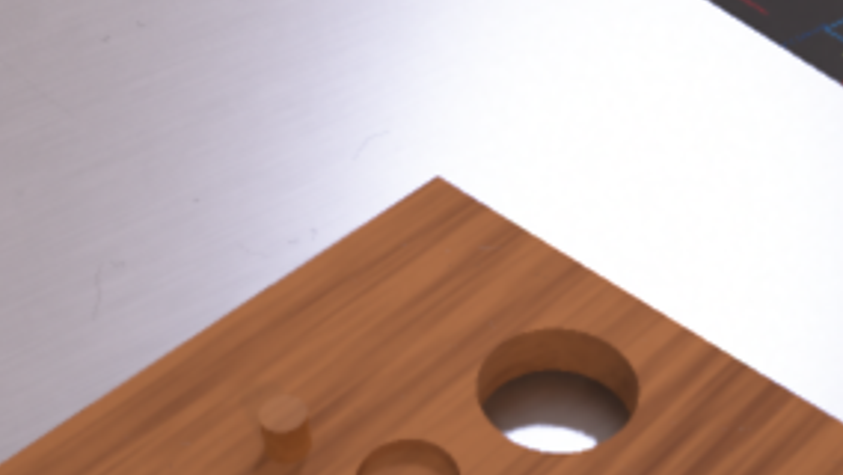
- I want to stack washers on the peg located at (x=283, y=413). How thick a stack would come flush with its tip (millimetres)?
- 12 mm.
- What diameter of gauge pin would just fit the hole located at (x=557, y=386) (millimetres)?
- 42 mm.
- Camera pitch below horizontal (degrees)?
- 42 deg.
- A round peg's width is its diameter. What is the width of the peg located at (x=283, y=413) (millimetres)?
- 12 mm.
